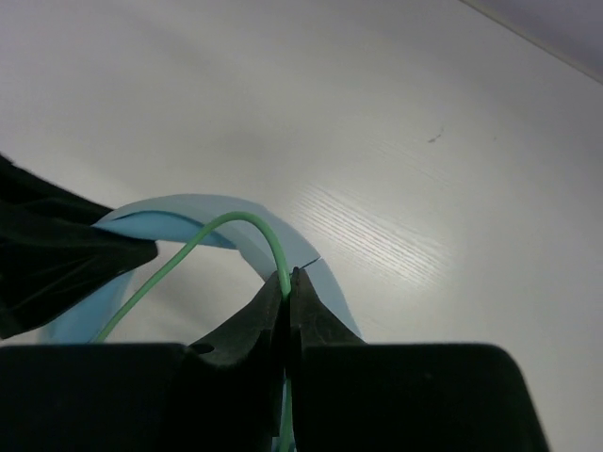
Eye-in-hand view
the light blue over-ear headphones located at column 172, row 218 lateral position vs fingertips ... 6 centimetres left
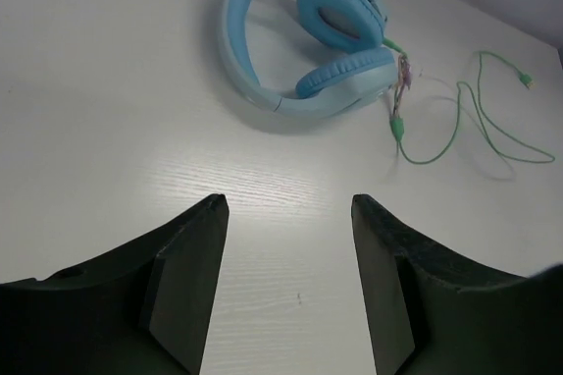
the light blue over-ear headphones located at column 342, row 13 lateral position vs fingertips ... 5 centimetres right
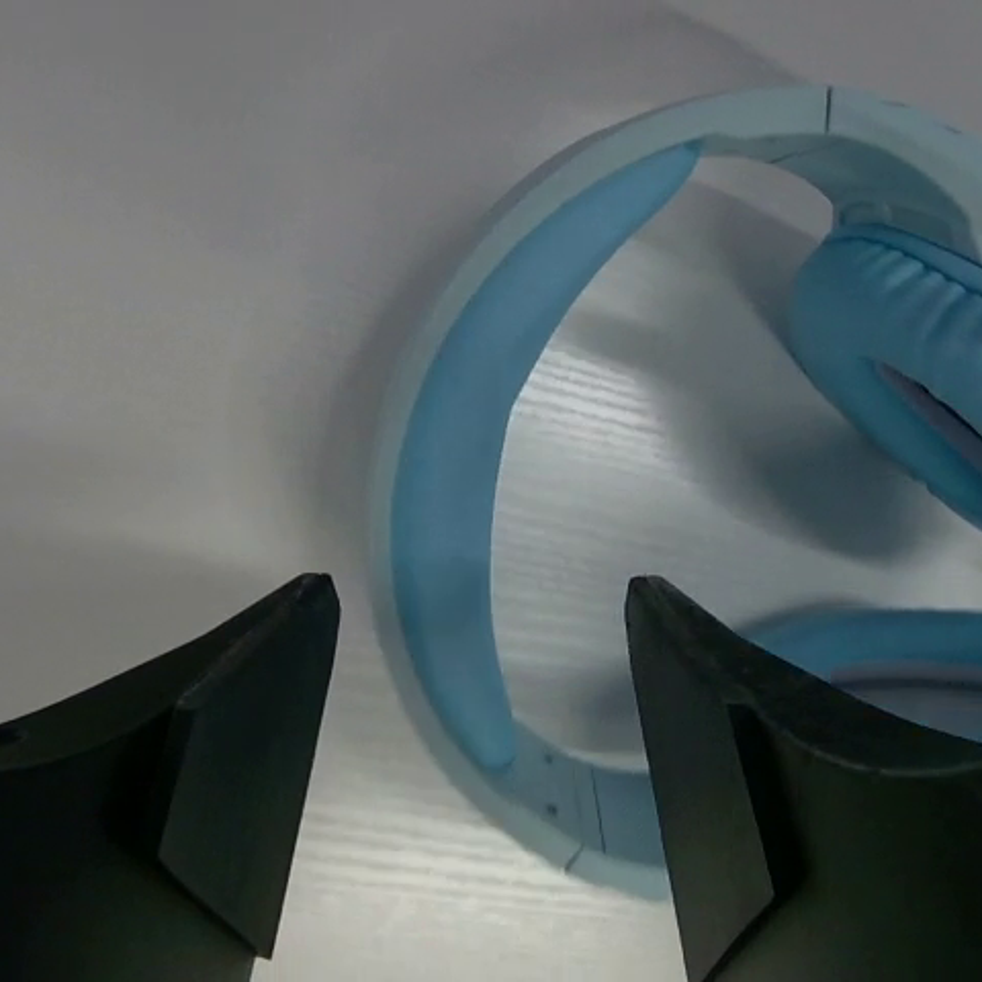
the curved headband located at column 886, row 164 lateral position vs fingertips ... 8 centimetres right
